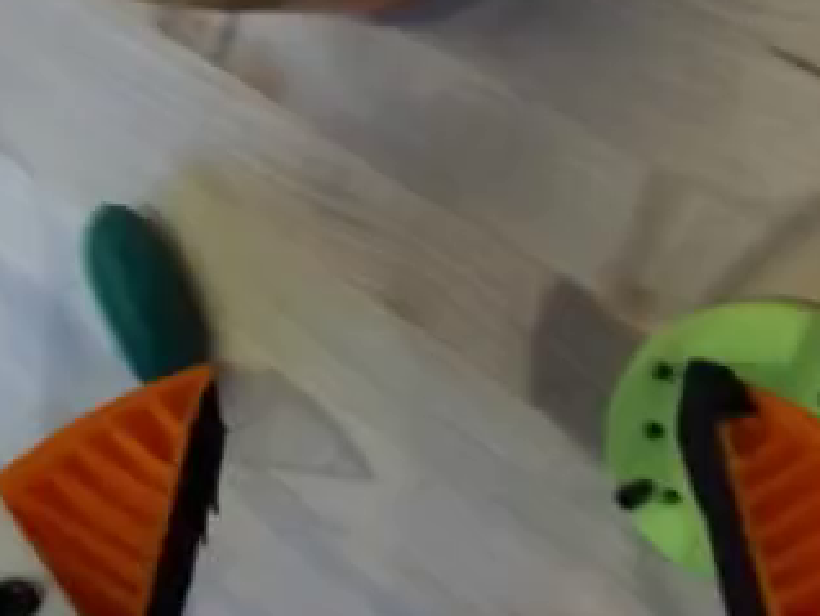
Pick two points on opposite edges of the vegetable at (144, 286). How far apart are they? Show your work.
True size ≈ 3.8 cm
Edge pixels: (99, 306), (187, 269)
Size in pixels = √((187 − 99)² + (306 − 269)²) = 95 px
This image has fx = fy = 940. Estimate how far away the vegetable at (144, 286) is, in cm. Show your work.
Distance = focal length × true size ÷ size in pixels = 940 × 3.8 ÷ 95 = 37.6 cm
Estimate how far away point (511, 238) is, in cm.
32.6
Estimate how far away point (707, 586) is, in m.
0.313
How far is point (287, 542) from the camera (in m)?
0.396
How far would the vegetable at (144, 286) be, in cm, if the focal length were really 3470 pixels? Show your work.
Distance = focal length × true size ÷ size in pixels = 3470 × 3.8 ÷ 95 = 138.8 cm
